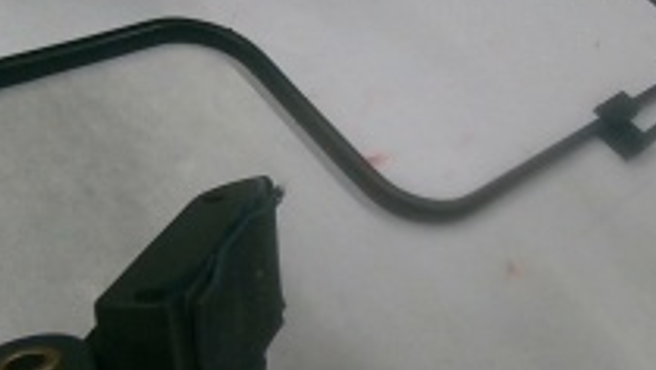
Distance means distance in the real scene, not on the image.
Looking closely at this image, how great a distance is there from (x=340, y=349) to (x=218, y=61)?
8.2cm

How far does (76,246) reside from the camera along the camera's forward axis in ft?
0.454

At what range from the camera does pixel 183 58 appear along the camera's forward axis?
0.177 m

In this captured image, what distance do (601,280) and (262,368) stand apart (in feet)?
0.332

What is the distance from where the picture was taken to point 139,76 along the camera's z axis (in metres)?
0.170

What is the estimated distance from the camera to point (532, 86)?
0.195 m

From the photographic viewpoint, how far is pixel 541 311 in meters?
0.150

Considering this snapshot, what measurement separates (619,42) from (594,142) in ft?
0.170

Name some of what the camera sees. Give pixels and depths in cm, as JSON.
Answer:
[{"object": "board", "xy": [246, 48], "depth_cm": 17.8}]

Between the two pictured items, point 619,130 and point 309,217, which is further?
point 619,130

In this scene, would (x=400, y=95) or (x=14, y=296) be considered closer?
(x=14, y=296)

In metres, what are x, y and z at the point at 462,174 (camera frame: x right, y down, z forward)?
(0.034, -0.003, 0.167)

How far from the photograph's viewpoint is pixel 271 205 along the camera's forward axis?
95 mm

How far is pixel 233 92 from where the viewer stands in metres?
0.173

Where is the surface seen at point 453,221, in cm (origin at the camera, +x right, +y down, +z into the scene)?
(3.0, 0.9, 16.2)

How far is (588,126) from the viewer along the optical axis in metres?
0.188

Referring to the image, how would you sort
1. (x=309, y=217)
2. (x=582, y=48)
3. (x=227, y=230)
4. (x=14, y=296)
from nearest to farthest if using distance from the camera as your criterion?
(x=227, y=230)
(x=14, y=296)
(x=309, y=217)
(x=582, y=48)

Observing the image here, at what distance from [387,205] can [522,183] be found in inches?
1.61
